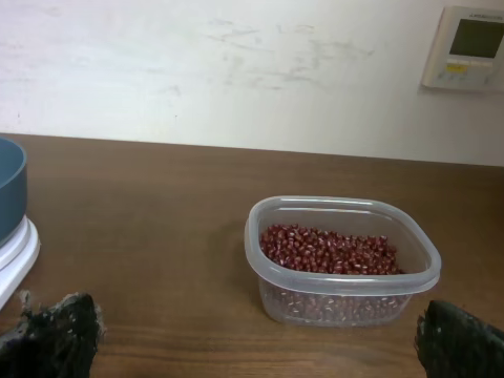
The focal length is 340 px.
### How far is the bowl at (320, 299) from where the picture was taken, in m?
0.265 meters.

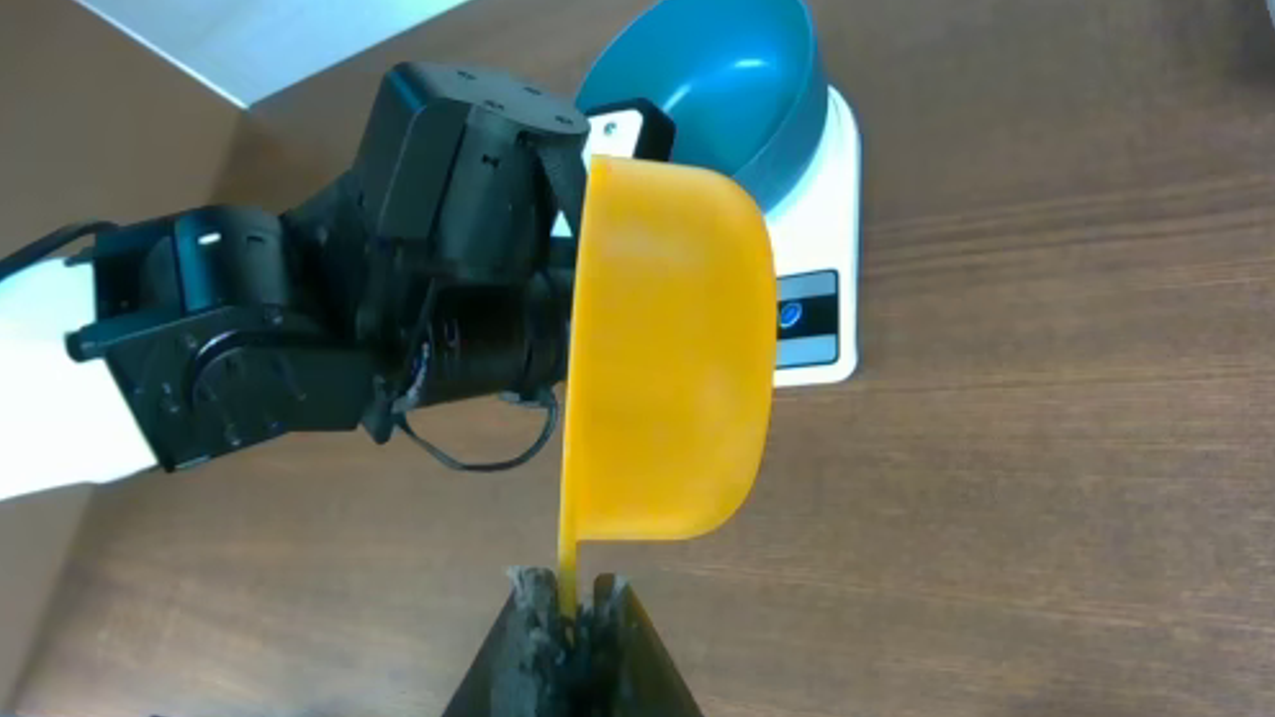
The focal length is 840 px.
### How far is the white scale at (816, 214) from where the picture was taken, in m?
0.492 meters.

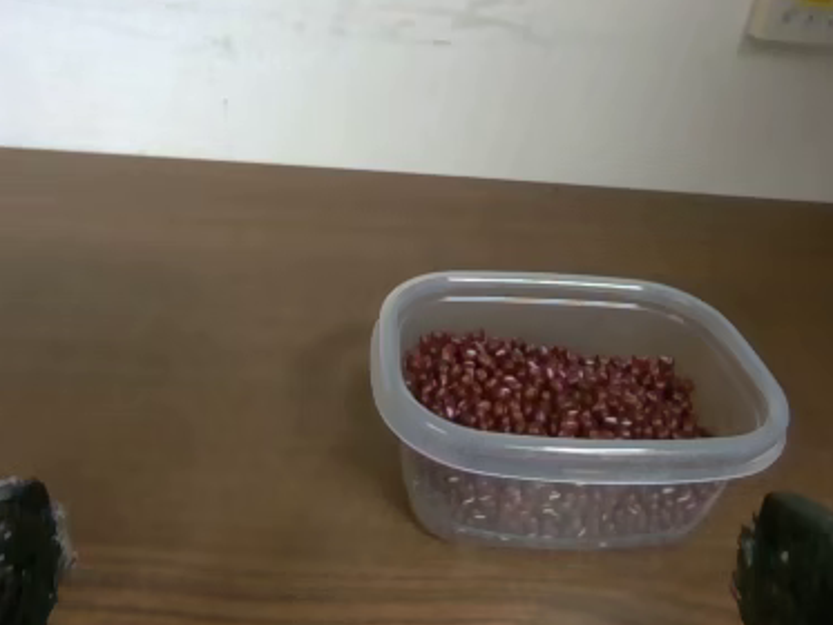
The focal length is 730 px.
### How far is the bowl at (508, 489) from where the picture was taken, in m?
0.268 meters.

